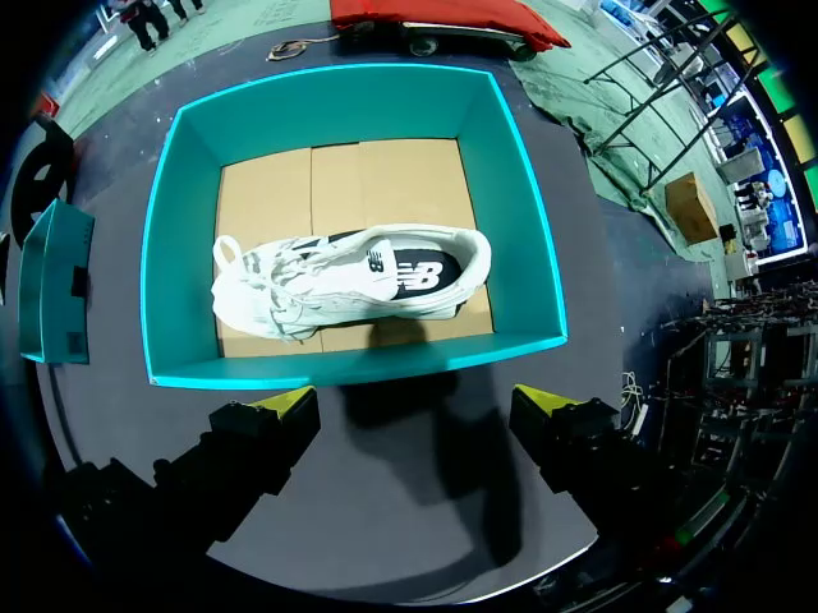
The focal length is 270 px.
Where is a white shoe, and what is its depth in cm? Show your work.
Pixel: (347, 282)
Edges: (348, 233), (354, 321)
Apparent size = √((354 - 348)² + (321 - 233)²) = 88 px
Real size ≈ 7.5 cm
Distance from the camera = focal length · real size / apparent size = 270 · 7.5 / 88 = 23.0 cm
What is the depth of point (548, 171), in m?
0.393
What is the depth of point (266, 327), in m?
0.259
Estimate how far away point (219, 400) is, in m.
0.269
